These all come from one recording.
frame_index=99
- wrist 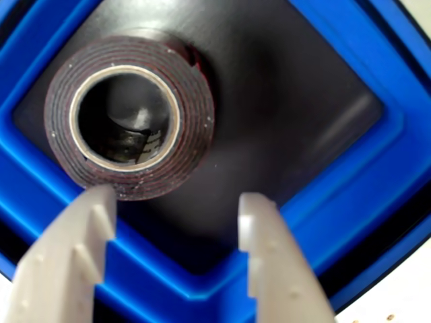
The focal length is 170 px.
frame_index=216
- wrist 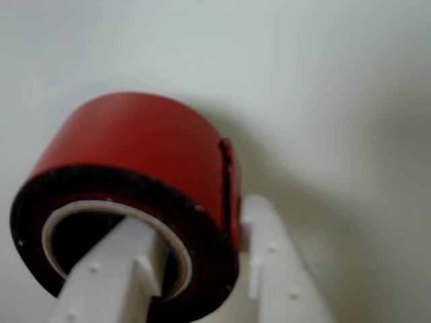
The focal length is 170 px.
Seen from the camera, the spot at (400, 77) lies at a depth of 11 cm.
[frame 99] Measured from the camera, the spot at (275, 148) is 15 cm away.
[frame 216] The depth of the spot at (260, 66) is 12 cm.
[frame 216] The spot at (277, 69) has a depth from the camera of 12 cm.
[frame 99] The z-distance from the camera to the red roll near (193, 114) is 11 cm.
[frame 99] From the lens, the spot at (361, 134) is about 14 cm away.
